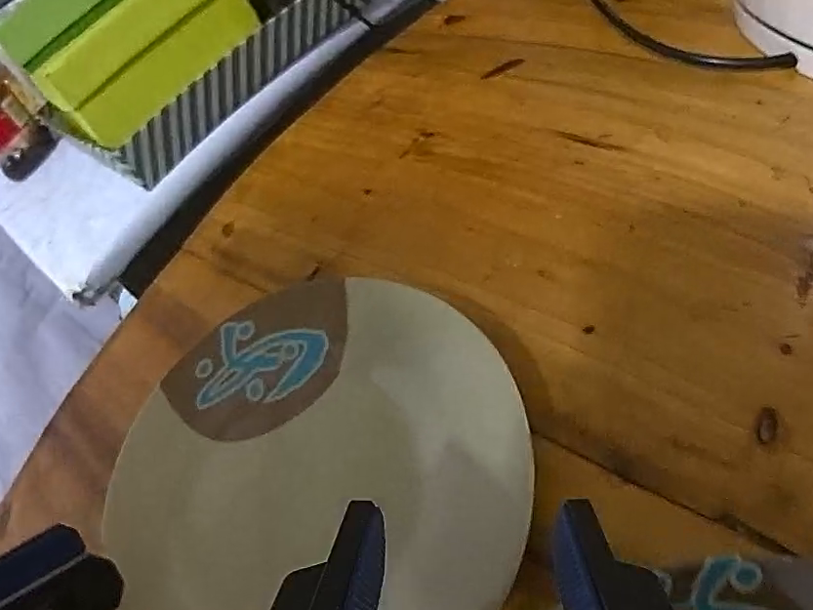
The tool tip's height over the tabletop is 3 centimetres.
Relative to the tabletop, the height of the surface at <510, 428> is 2 centimetres.
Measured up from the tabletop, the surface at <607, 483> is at 0 centimetres.
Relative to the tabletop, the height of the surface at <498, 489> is 2 centimetres.
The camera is 16 centimetres above the tabletop.
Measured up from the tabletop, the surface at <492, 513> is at 2 centimetres.
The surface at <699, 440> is 0 centimetres above the tabletop.
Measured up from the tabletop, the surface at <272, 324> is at 2 centimetres.
